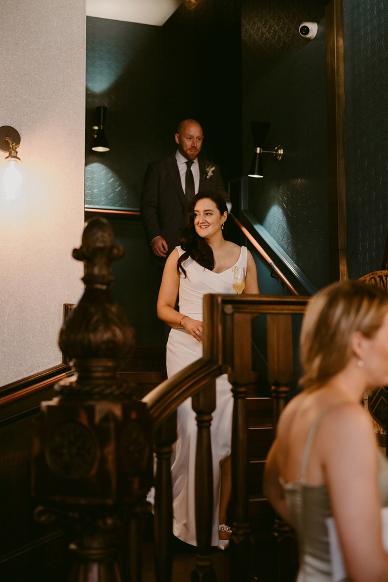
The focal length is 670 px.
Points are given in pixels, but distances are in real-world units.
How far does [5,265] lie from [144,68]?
4.50m

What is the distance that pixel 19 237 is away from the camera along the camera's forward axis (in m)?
3.91

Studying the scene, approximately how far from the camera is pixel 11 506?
371 cm

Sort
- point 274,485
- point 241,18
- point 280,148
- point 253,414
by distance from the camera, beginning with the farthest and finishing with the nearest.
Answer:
point 241,18 → point 280,148 → point 253,414 → point 274,485

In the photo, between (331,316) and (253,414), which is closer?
(331,316)

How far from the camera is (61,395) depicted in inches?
62.9

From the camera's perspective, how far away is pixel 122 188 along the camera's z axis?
7385 mm

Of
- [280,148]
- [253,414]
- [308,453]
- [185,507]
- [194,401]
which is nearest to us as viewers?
[308,453]

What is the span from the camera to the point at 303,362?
153 centimetres

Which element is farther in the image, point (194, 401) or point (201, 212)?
point (201, 212)

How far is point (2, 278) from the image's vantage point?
385 centimetres

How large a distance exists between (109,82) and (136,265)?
2.06 metres

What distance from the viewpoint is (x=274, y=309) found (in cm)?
209

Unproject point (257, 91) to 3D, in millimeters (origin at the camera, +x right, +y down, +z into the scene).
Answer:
(626, -1974, 6667)

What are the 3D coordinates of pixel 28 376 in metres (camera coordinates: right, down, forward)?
(-0.95, 0.49, 3.84)

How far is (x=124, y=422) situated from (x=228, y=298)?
0.61m

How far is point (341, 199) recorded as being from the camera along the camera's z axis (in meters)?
4.87

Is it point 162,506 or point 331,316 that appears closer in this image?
point 331,316

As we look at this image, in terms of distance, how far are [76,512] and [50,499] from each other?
7cm

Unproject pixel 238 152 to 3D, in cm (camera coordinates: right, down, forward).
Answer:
(51, -160, 779)

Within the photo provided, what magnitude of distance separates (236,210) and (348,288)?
18.4ft

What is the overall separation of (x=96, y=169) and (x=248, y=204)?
1.75m

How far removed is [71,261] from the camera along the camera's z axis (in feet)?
13.1
